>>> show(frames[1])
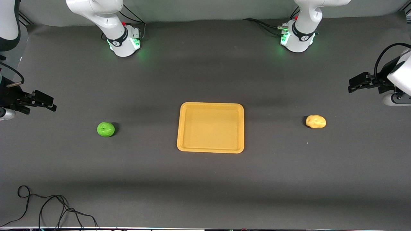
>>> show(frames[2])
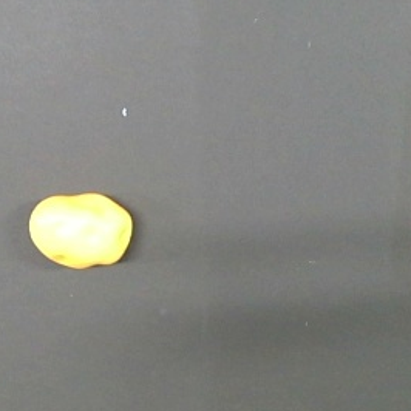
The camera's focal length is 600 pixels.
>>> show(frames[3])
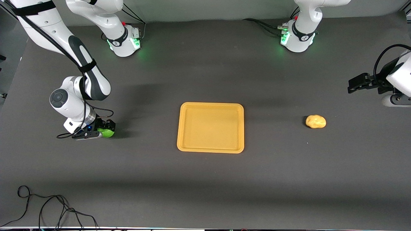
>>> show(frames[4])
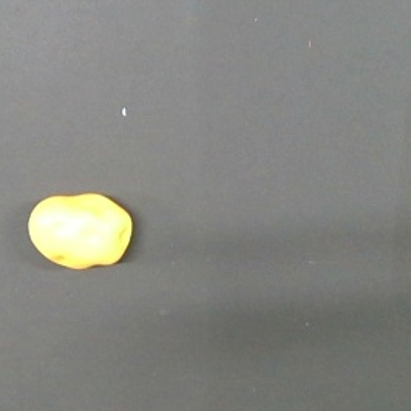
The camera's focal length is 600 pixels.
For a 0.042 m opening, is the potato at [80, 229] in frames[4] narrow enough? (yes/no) no
